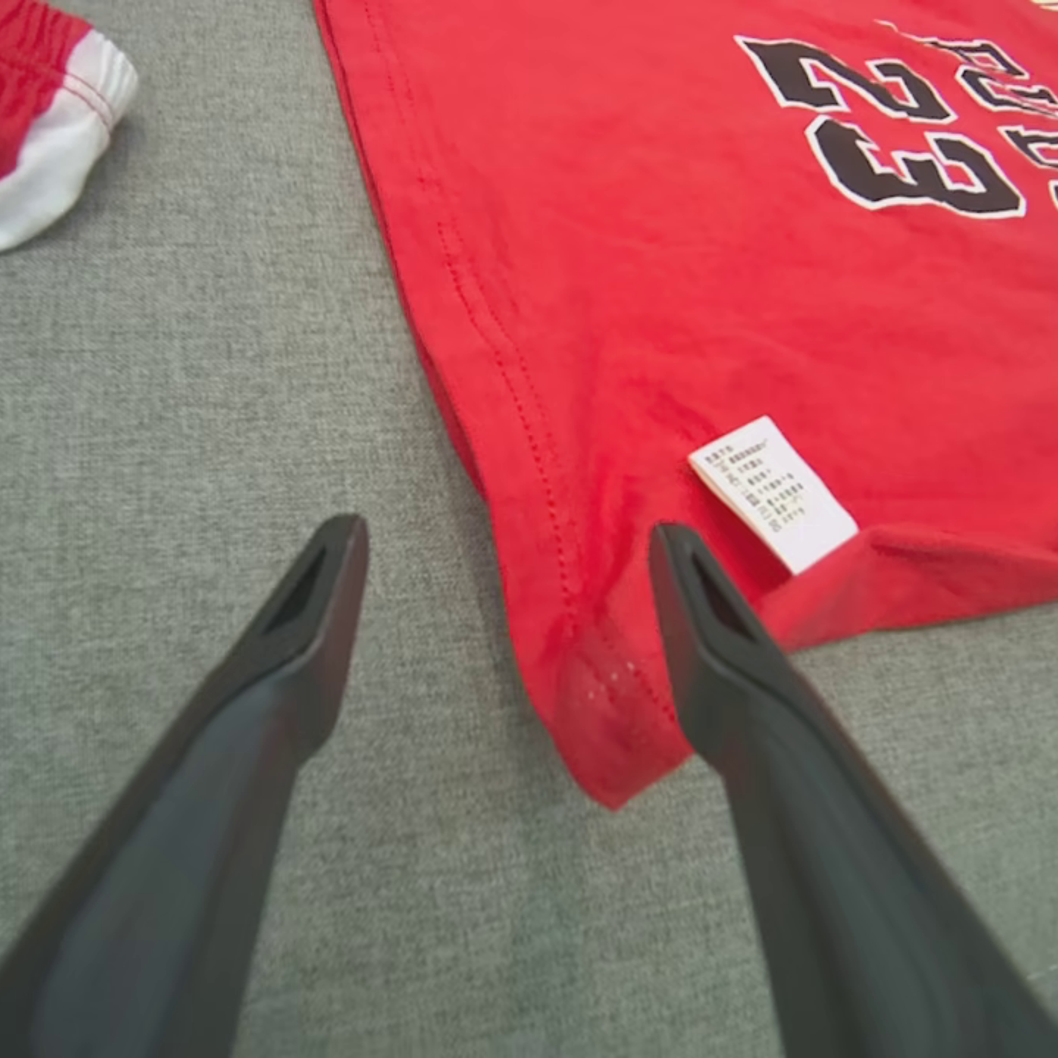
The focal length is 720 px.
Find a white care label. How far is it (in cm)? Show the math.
Location: (773, 492)
Edge pixels: (724, 436), (824, 555)
Apparent size = sqrt((824 - 724)^2 + (555 - 436)^2) = 155 px
Actual size: about 2.9 cm
Depth = focal length * actual size / apparent size = 720 * 2.9 / 155 = 13.5 cm
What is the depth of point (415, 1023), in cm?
10.7
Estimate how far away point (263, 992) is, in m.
0.103
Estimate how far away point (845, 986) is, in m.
0.056
